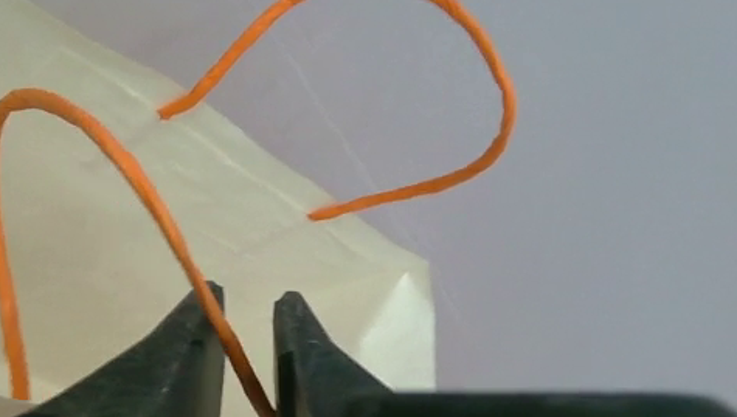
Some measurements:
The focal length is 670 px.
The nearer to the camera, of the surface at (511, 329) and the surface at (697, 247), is the surface at (697, 247).
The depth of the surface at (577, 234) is 33.7 cm.
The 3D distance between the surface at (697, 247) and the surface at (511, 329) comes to 9.9 cm.
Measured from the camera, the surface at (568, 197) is 32.9 cm away.
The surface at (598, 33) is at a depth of 29.3 cm.
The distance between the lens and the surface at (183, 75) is 36.3 cm.
